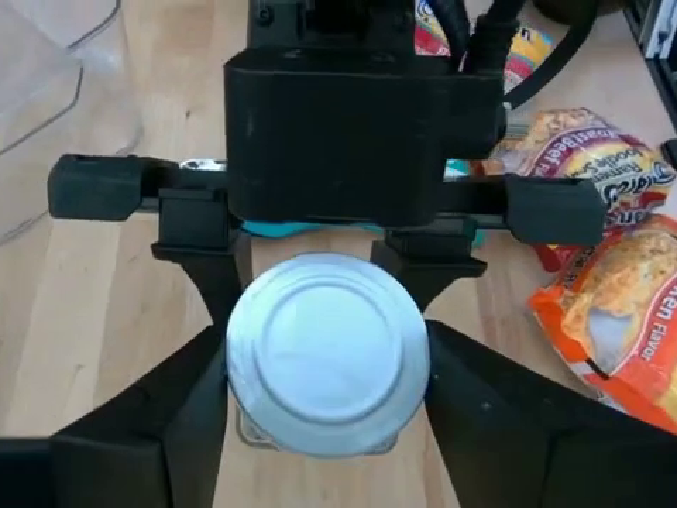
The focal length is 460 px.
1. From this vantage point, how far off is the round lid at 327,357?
About 89 mm.
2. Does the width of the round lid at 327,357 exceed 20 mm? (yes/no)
Yes.
